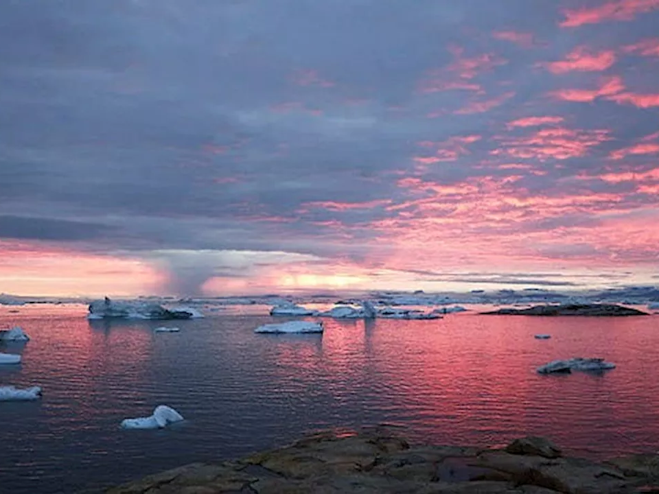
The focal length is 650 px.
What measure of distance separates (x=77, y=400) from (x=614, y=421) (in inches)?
1104

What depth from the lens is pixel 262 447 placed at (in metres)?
25.6

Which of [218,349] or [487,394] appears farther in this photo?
[218,349]

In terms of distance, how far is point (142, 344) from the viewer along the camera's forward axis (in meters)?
75.3

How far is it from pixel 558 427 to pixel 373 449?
11627mm

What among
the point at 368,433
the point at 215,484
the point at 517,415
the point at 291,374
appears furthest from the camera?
the point at 291,374

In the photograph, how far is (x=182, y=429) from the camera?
28.5 m

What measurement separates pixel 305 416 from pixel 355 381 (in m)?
12.7

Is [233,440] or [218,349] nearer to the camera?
[233,440]

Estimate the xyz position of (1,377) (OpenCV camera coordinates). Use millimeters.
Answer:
(-22559, 9026, 45504)

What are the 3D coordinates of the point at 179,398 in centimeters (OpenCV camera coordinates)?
(-837, 851, 3654)

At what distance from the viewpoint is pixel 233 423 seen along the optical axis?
30100mm

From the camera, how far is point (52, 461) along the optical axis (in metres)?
23.7

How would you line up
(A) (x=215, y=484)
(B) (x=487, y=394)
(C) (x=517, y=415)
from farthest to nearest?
(B) (x=487, y=394) > (C) (x=517, y=415) > (A) (x=215, y=484)

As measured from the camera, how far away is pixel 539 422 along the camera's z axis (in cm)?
2991

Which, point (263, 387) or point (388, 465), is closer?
point (388, 465)

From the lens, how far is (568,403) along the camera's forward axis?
34.8 meters

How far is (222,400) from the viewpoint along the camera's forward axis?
36.1 meters

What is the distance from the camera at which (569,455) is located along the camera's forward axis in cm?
2355

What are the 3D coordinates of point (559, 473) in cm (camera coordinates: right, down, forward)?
(655, 644, 1819)

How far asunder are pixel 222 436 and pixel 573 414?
1728 centimetres

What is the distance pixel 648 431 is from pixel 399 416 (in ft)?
36.7

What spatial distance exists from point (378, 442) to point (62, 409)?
1875cm
